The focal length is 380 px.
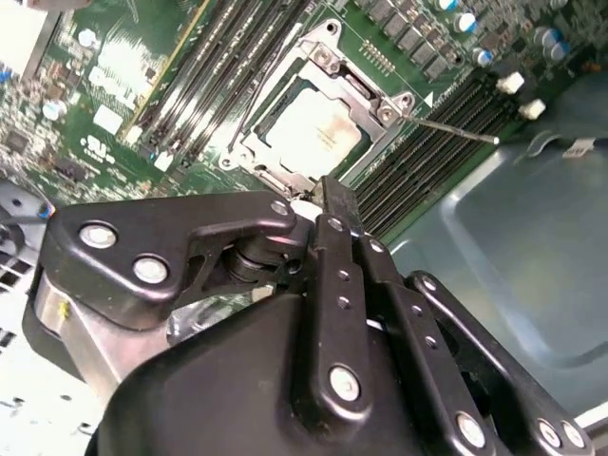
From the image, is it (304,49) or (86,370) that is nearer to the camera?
(86,370)

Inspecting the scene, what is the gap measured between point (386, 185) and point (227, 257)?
147mm

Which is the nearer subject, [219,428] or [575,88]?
[219,428]

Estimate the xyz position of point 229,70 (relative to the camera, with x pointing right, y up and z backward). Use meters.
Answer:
(-0.038, 0.081, -0.196)

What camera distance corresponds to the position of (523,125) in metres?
0.22

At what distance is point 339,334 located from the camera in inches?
2.84

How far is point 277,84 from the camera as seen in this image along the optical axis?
7.89 inches

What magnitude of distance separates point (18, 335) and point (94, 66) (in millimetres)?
172

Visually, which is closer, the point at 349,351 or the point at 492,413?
the point at 349,351

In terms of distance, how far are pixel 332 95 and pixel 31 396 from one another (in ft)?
0.78

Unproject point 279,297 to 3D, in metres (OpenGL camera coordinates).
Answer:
(-0.005, -0.016, -0.086)

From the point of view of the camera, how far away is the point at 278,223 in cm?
10.6

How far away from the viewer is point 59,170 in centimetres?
22.7

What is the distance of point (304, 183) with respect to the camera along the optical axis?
227mm

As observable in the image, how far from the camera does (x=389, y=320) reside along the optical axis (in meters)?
0.09

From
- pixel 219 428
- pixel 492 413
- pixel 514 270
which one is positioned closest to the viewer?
pixel 219 428

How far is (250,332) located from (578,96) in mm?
219

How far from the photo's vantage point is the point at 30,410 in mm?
219

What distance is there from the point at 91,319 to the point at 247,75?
0.16 metres

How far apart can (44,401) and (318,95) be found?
232mm

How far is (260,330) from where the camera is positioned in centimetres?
7.4

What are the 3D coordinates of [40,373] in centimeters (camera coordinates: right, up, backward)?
(-14.2, -8.0, -20.2)

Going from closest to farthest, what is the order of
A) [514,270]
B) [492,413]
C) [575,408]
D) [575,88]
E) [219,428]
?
[219,428], [492,413], [575,408], [514,270], [575,88]
